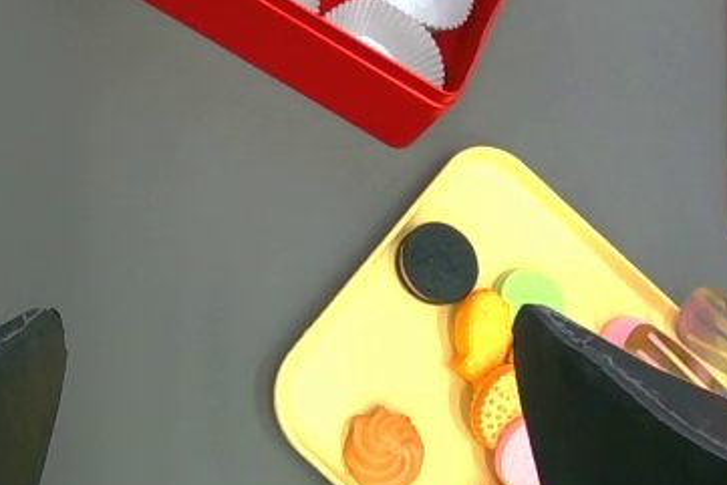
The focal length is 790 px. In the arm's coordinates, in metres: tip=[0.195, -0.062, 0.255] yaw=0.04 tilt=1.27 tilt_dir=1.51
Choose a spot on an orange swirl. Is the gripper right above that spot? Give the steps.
Orange swirl: pixel (381, 445)
Spot straight below the gripper: (135, 450)
Gap right in the picture ≈ 0.118 m
Gap up in the picture ≈ 0.005 m
Picture right, in the arm's axes = (cos(yaw), sin(yaw)) = (cos(0.04), sin(0.04)) = (0.999, 0.040)
Picture up, in the arm's axes = (-sin(yaw), cos(yaw)) = (-0.040, 0.999)
Move = gap right × picture right + gap up × picture up = 0.118 × (0.999, 0.040) + 0.005 × (-0.040, 0.999) = (0.118, 0.010) m
New position = tip + move = (0.195, -0.062) + (0.118, 0.010) = (0.313, -0.052) m
Distance to move = √(0.118² + 0.010²) = 0.118 m
Lined up (within 0.02 m)? 0.118 ≥ 0.02, so no
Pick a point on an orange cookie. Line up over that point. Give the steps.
Orange cookie: pixel (484, 314)
Spot straight below the gripper: (135, 450)
Gap right in the picture ≈ 0.176 m
Gap up in the picture ≈ 0.073 m
Picture right, in the arm's axes = (cos(yaw), sin(yaw)) = (cos(0.04), sin(0.04)) = (0.999, 0.040)
Picture up, in the arm's axes = (-sin(yaw), cos(yaw)) = (-0.040, 0.999)
Move = gap right × picture right + gap up × picture up = 0.176 × (0.999, 0.040) + 0.073 × (-0.040, 0.999) = (0.173, 0.080) m
New position = tip + move = (0.195, -0.062) + (0.173, 0.080) = (0.368, 0.018) m
Distance to move = √(0.173² + 0.080²) = 0.191 m
Already lined up (within 0.02 m)? 0.191 ≥ 0.02, so no
